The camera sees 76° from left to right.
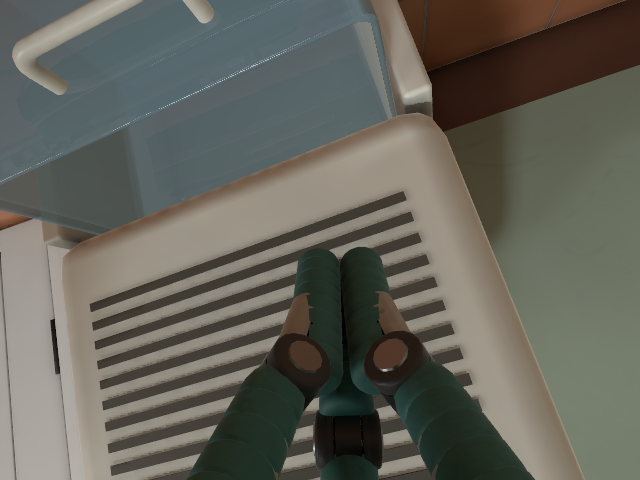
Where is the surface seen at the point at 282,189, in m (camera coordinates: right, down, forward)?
(-0.026, -0.034, 0.280)

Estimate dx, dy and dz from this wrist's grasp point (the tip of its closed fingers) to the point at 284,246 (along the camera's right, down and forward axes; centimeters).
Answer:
(-3.0, -1.2, 14.3)

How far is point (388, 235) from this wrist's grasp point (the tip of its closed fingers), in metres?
0.132

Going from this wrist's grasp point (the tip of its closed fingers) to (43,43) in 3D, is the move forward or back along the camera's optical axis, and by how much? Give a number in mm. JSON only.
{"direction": "forward", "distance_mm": 82}

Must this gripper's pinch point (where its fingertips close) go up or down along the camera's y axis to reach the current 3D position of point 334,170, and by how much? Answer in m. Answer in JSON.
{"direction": "up", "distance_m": 0.062}

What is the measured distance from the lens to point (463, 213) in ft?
0.817

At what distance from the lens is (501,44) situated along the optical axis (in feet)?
2.145

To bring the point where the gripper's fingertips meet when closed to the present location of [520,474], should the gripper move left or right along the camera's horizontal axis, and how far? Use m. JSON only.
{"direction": "right", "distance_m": 0.023}

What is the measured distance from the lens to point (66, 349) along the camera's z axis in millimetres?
663

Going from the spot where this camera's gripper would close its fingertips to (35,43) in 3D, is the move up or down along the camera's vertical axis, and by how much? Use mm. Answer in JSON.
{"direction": "up", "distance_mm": 117}

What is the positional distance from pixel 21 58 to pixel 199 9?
3.80 inches

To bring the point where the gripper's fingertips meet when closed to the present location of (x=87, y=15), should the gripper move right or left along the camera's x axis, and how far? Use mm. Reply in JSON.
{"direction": "left", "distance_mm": 122}

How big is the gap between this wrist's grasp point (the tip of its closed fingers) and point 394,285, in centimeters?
12.5

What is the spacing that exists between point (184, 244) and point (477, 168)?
478 millimetres

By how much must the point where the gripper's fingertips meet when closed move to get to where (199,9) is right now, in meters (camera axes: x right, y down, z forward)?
(-0.070, -0.138, 0.087)

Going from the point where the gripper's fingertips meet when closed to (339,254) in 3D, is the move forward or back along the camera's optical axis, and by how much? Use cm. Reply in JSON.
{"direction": "forward", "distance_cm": 13.1}

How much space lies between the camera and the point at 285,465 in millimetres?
245

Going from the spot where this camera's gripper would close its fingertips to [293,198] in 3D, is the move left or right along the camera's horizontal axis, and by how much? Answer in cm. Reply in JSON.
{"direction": "left", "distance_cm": 2.4}

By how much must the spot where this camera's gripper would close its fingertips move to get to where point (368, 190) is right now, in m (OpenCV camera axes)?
(0.025, -0.048, 0.134)

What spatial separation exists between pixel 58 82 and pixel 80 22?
5.0 centimetres
